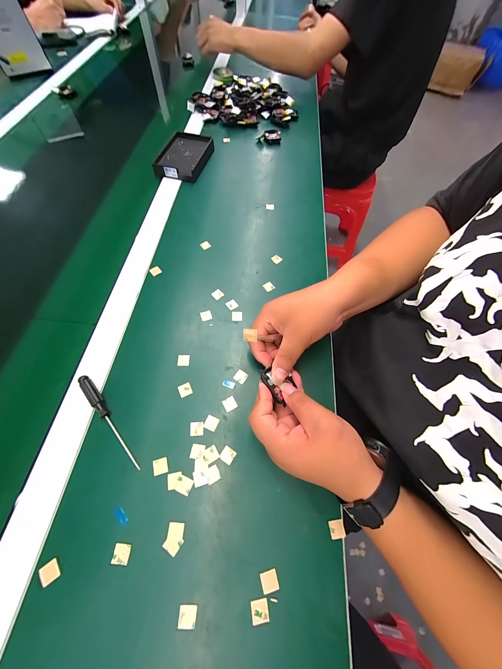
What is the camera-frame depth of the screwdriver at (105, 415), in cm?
27.6
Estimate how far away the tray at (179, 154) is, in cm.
51.3
